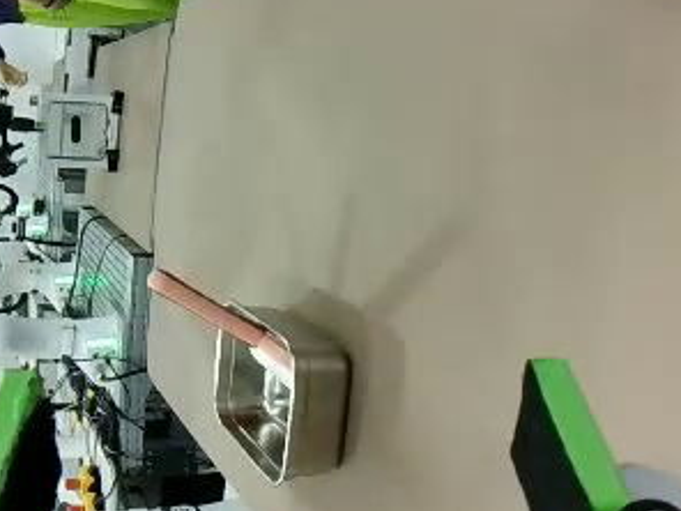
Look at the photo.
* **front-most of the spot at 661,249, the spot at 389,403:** the spot at 661,249
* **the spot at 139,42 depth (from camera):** 253.0 centimeters
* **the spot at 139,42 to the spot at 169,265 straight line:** 156.1 centimeters
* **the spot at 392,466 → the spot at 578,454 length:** 52.3 centimeters
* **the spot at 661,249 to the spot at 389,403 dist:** 28.4 centimeters
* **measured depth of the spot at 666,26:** 39.4 centimeters
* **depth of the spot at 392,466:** 61.8 centimeters
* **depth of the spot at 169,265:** 118.5 centimeters
